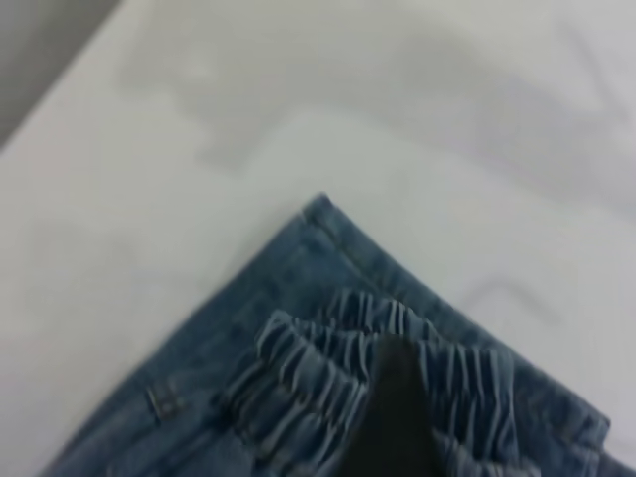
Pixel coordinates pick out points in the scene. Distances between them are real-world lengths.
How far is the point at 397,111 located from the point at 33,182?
19.8 centimetres

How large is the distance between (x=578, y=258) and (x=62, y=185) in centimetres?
27.1

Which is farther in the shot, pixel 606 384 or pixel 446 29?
pixel 446 29

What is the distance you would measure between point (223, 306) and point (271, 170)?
8.0cm

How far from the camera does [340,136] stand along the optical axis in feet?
1.11

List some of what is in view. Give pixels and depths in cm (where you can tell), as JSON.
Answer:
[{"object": "pants", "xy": [318, 213], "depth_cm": 32.0}, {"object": "waistband", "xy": [328, 369]}]

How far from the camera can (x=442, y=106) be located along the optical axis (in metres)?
0.35

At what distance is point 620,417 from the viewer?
293 millimetres

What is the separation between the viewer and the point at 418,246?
1.042ft

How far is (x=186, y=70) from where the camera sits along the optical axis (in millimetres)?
347

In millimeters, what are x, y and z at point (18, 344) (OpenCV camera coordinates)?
(-141, 45, 283)

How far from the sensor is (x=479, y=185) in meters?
0.34

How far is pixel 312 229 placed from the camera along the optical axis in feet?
1.04

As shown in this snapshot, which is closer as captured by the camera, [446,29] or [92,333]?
[92,333]

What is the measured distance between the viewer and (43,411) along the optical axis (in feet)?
0.89

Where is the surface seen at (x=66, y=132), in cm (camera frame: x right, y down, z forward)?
(-13.7, -6.0, 32.5)

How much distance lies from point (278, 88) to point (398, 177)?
0.282 feet
